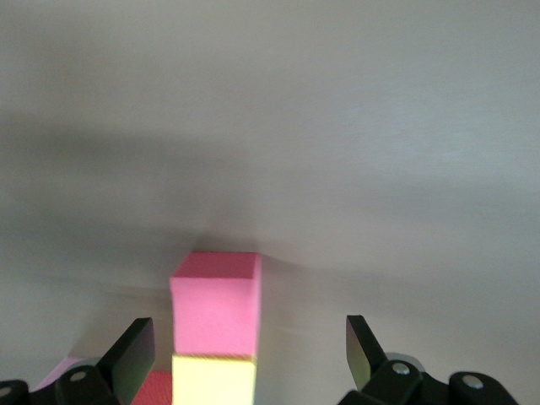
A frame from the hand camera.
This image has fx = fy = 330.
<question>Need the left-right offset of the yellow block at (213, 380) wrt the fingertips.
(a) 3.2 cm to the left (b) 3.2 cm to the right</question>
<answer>(a)</answer>
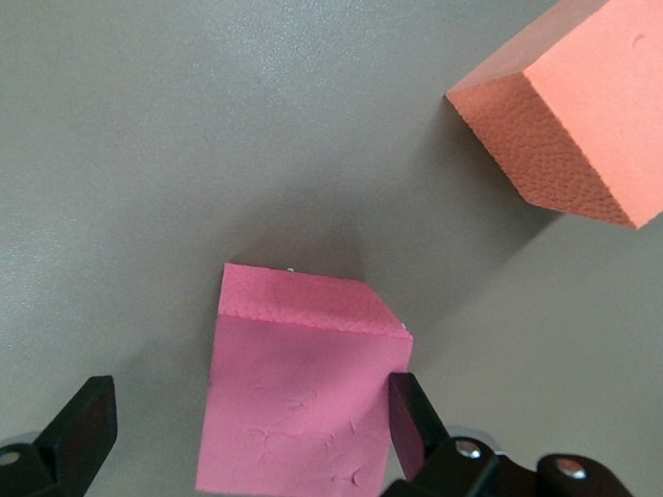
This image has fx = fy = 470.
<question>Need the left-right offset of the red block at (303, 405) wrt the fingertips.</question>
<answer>1.7 cm to the right</answer>
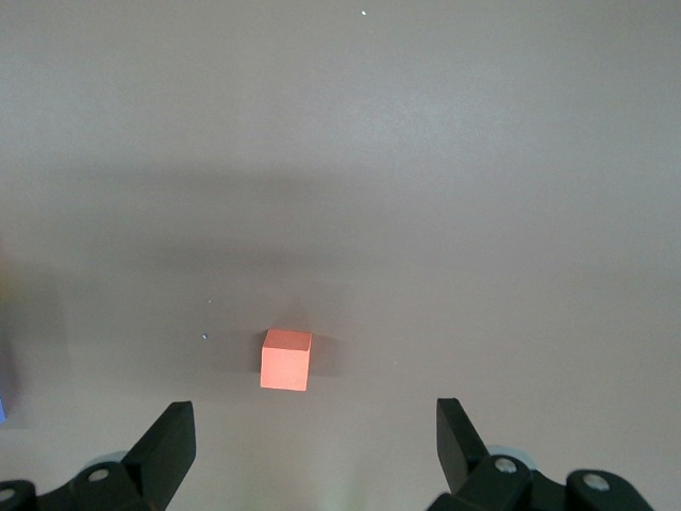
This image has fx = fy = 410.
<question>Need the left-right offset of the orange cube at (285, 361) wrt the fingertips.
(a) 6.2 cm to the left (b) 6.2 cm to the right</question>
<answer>(a)</answer>
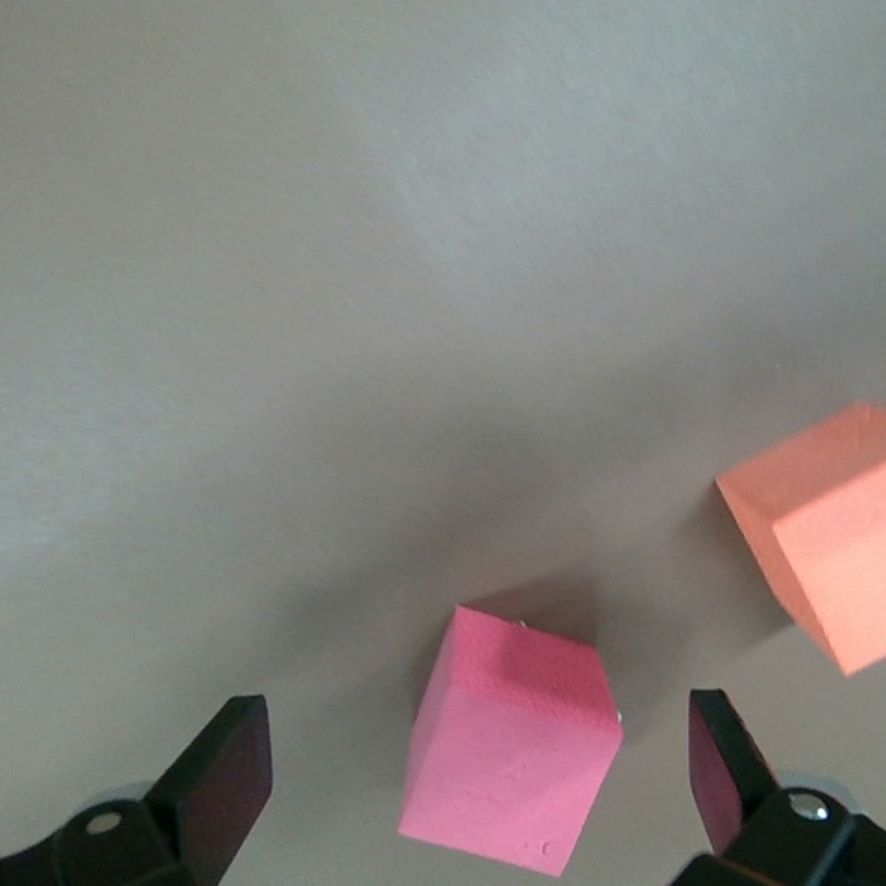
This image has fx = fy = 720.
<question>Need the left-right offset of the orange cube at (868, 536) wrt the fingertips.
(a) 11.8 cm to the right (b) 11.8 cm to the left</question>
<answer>(a)</answer>
